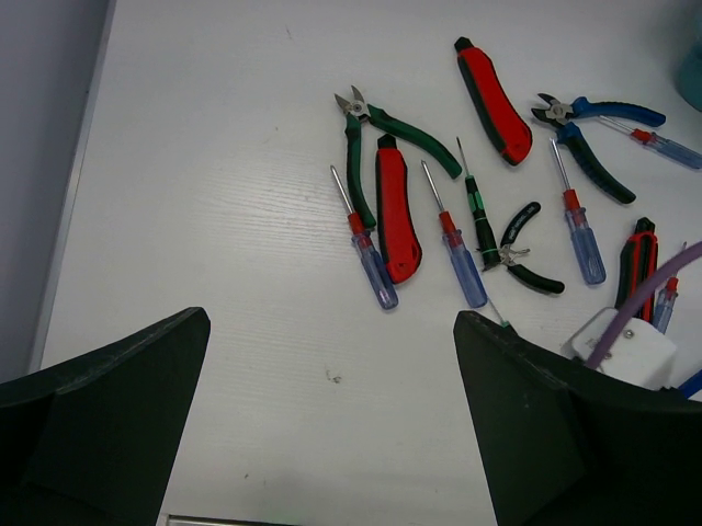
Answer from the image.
In this picture, the blue screwdriver located at (588,256) is positioned, with respect to the green pliers located at (359,112), to the right.
Toward the blue screwdriver located at (588,256), the green pliers located at (359,112) must move in the image in this vertical direction: down.
